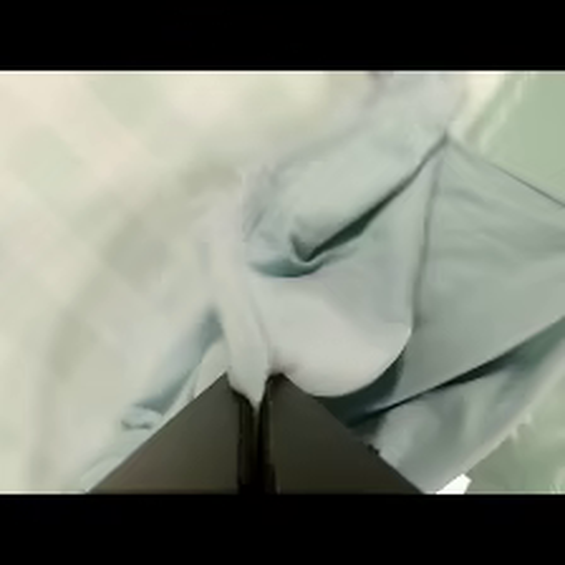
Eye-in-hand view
Find the distance between the point at [64, 228] and the camera. Answer in a sentence.
Answer: The photo places the point at [64, 228] at a depth of 0.388 m.
How far back from the lens is the point at [306, 117]? Answer in a sentence.
Answer: The camera is separated from the point at [306, 117] by 0.462 m.
Looking at this photo, what's the depth of the point at [303, 107]? Answer in a sentence.
Answer: The point at [303, 107] appears at a camera distance of 0.461 m.
please estimate depth for the point at [79, 177]
Answer in a sentence.
Answer: Seen from the camera, the point at [79, 177] lies at a depth of 0.393 m.
What distance separates the point at [157, 160] from the point at [303, 107]? Answer in a sentence.
Answer: Going straight from the point at [157, 160] to the point at [303, 107] covers 0.124 m.
